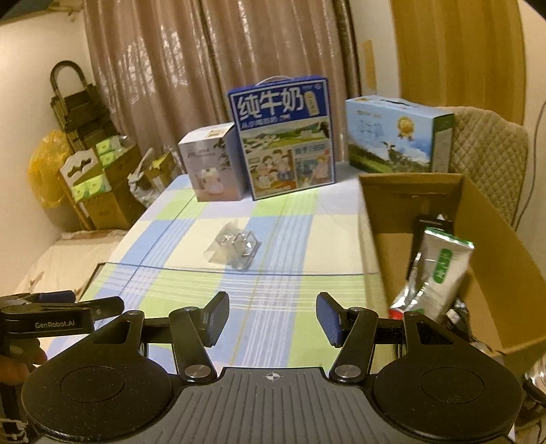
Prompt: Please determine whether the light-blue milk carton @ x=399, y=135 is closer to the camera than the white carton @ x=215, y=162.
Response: yes

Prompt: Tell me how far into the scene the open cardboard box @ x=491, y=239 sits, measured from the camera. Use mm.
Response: 286mm

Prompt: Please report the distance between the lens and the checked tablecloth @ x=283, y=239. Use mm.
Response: 522mm

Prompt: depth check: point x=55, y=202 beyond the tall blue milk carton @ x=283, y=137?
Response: yes

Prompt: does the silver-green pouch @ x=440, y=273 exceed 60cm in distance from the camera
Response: no

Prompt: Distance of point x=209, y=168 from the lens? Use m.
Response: 0.629m

